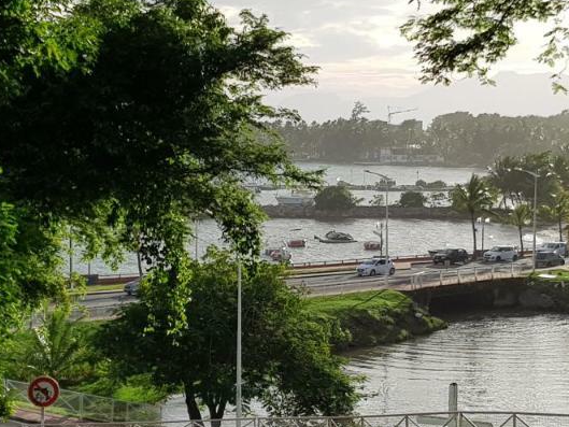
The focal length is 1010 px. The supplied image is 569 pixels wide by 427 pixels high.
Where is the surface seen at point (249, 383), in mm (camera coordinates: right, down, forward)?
(-1454, 6960, 41294)

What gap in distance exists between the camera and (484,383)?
60.7 meters

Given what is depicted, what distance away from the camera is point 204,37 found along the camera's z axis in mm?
16307

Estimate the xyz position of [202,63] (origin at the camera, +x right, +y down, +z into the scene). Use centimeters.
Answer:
(-129, -236, 1596)

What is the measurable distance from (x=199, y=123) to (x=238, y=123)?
3.02ft

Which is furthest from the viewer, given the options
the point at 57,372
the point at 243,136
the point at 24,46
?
the point at 57,372

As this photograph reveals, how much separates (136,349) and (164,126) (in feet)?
88.2

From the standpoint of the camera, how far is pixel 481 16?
34.7 feet

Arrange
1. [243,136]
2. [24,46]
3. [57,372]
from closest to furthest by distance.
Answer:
[24,46], [243,136], [57,372]

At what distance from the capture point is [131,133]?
611 inches

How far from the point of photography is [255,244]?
686 inches

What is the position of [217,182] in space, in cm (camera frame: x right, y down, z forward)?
(-112, -52, 1698)

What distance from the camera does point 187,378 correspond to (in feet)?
137

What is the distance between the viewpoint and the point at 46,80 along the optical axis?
14878 mm

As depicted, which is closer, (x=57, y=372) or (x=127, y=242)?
(x=127, y=242)

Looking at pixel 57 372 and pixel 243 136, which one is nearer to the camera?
pixel 243 136

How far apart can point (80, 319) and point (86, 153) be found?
133 feet

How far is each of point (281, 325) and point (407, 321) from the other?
37.1 m

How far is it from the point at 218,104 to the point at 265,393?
27.2m

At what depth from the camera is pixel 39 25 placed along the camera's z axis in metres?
9.18

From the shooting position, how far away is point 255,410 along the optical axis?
176ft

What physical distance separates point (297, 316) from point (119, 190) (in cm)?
2754
